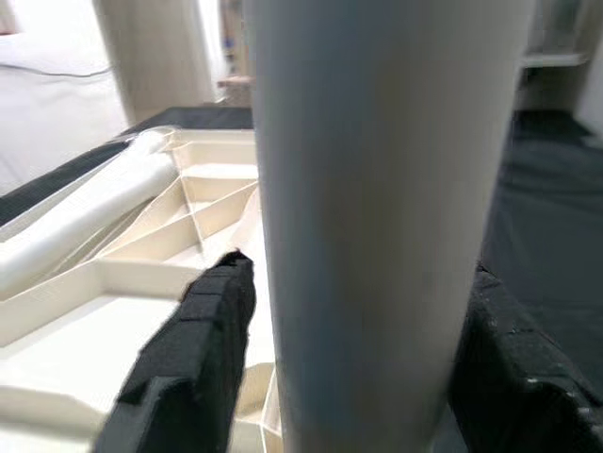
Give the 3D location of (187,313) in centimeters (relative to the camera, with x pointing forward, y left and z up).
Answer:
(7.2, 2.1, -1.7)

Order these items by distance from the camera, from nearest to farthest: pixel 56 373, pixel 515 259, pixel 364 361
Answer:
1. pixel 364 361
2. pixel 56 373
3. pixel 515 259

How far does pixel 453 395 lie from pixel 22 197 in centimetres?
59.9

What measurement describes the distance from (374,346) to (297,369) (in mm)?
17

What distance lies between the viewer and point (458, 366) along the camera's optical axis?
0.073 m

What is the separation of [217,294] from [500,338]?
0.052m

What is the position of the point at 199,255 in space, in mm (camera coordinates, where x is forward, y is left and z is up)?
(354, 94, -29)

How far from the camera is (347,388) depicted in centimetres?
6.5

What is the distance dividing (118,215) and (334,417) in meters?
0.398

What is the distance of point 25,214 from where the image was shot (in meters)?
0.370

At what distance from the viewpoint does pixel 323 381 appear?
0.066 metres

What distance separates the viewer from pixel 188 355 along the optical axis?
0.211 ft

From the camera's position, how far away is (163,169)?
49.9 centimetres

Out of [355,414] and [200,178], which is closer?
[355,414]

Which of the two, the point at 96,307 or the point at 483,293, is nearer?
the point at 483,293

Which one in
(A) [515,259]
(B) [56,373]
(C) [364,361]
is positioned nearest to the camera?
(C) [364,361]

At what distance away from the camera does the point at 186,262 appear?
1.135 feet

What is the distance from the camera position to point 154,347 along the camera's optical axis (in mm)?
65

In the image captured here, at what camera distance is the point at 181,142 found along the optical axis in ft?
1.834

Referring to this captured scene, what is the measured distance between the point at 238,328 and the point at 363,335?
0.105 feet

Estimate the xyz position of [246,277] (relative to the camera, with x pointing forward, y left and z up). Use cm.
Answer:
(9.5, 1.4, -1.4)

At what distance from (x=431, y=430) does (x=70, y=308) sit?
0.309 metres

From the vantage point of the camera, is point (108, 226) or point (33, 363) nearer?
point (33, 363)
